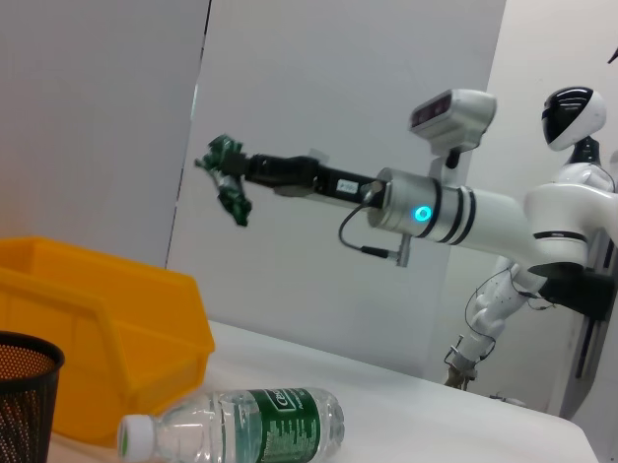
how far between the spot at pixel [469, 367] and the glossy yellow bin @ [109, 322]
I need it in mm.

1773 mm

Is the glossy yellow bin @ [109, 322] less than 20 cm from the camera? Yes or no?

no

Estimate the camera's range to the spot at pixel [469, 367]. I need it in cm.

202.6 cm

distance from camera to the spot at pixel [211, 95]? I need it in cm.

86.6 cm

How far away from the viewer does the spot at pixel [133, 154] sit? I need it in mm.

759 mm

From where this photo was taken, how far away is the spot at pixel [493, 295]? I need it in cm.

193.5 cm

